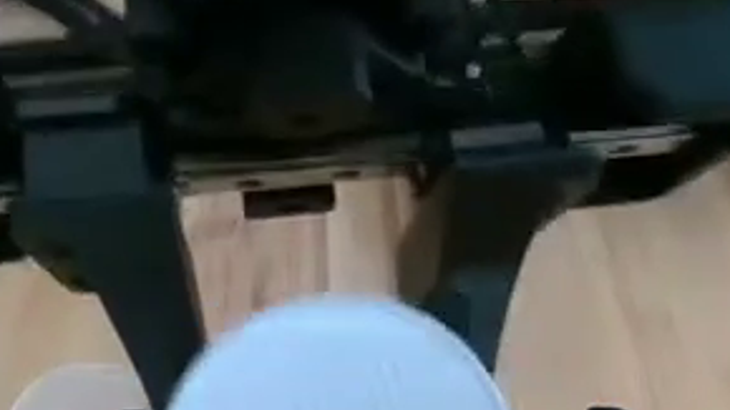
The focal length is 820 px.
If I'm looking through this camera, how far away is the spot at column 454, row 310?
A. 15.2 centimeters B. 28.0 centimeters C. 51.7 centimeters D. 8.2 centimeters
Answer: A
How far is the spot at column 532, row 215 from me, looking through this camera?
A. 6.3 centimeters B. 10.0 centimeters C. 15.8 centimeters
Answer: C
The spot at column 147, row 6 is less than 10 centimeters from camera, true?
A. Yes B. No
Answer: B
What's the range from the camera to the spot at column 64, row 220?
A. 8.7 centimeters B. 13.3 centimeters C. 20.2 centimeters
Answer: B
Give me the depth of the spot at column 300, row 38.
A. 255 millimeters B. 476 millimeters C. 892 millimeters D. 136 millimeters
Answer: D
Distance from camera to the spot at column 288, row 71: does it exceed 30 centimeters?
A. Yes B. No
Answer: B
